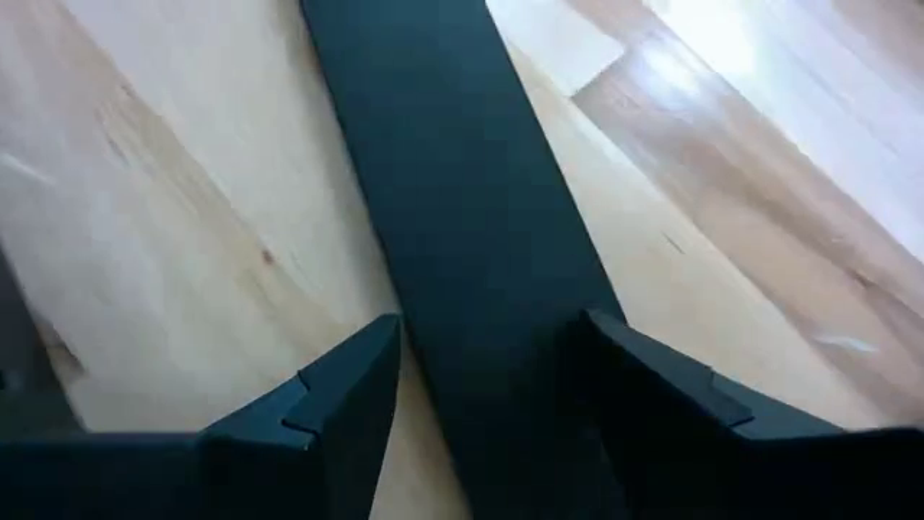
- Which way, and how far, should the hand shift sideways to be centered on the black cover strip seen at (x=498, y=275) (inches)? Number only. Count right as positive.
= -0.1
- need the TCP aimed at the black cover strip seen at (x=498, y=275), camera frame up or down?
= up
